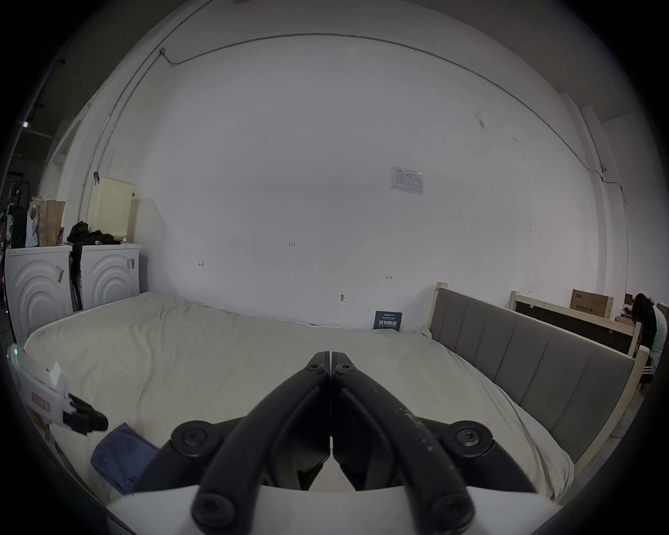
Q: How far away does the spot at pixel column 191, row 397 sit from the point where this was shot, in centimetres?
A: 36.5 centimetres
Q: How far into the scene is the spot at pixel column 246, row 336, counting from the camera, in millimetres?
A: 819 millimetres
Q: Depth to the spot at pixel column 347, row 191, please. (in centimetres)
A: 113.7 centimetres
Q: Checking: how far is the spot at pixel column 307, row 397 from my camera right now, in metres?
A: 0.067 metres
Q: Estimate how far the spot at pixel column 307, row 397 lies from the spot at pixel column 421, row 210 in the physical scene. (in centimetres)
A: 129.4 centimetres
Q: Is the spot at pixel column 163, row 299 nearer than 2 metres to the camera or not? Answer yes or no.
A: yes
